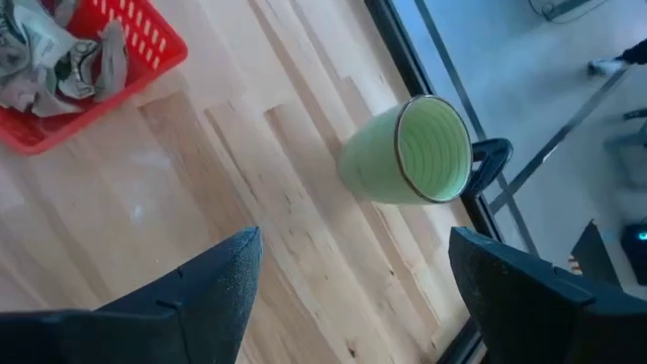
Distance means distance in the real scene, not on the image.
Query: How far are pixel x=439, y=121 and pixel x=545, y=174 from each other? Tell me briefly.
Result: Close to 2366mm.
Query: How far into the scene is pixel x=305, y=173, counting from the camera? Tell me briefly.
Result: Around 317mm.
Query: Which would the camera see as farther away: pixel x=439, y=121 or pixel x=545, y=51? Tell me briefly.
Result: Farther: pixel x=545, y=51
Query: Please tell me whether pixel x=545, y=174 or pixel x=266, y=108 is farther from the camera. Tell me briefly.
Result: pixel x=545, y=174
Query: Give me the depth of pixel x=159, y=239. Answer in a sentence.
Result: The camera is 247mm from pixel x=159, y=239.
